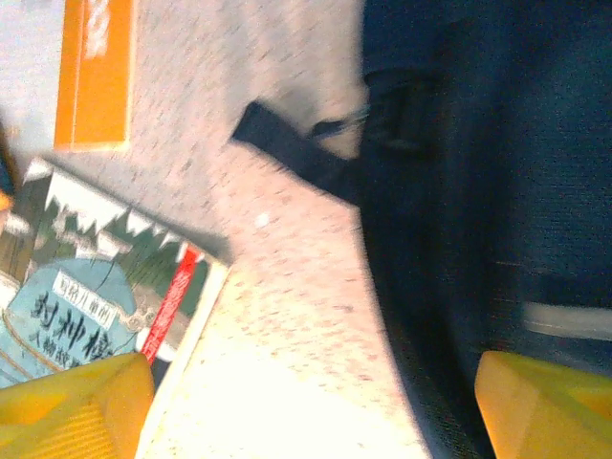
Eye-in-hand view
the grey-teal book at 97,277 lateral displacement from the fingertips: 14.2 centimeters left
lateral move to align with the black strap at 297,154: 0.7 centimeters left
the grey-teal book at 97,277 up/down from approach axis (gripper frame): 6.4 centimeters down
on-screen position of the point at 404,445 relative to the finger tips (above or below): below
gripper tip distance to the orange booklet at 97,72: 27.2 centimeters
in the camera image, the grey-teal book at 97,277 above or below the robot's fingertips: above
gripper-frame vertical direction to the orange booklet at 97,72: up
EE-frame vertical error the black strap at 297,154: 2.0 centimeters up
